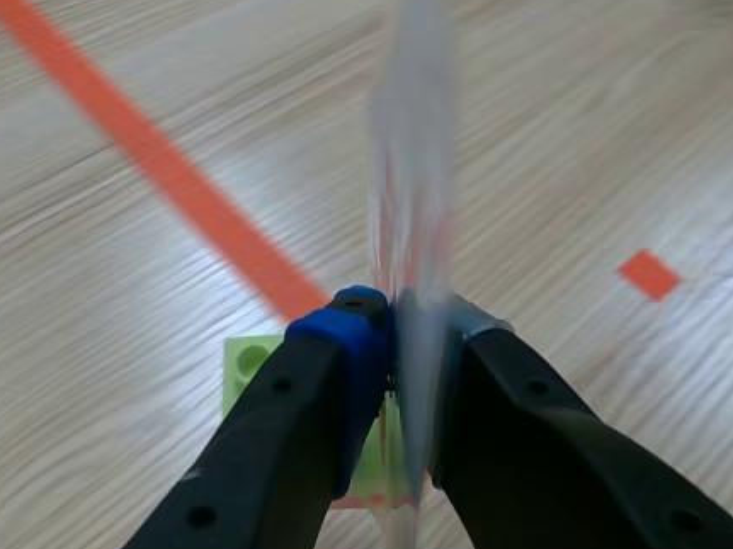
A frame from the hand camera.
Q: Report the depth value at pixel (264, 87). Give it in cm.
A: 31.1
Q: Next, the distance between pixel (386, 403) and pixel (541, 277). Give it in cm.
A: 15.3
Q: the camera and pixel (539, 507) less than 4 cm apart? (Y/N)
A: N
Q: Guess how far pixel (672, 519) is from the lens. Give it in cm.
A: 6.8
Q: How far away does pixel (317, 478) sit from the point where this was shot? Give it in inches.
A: 3.9
